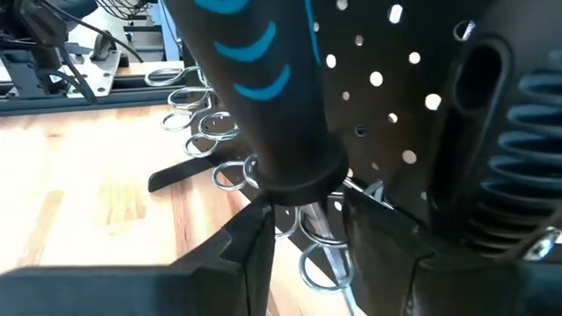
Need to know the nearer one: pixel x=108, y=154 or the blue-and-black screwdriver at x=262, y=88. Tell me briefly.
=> The blue-and-black screwdriver at x=262, y=88, by the look of it.
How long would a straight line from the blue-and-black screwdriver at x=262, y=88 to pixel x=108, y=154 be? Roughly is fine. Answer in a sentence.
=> That's roughly 0.32 meters.
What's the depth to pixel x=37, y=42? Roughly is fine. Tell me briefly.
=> Somewhere near 0.34 meters.
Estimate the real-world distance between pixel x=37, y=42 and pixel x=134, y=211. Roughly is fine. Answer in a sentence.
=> That's roughly 0.25 meters.
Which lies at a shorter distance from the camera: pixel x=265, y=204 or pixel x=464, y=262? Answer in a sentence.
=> Pixel x=464, y=262 is nearer the lens.
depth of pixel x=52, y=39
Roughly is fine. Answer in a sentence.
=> Pixel x=52, y=39 sits about 0.34 meters away.
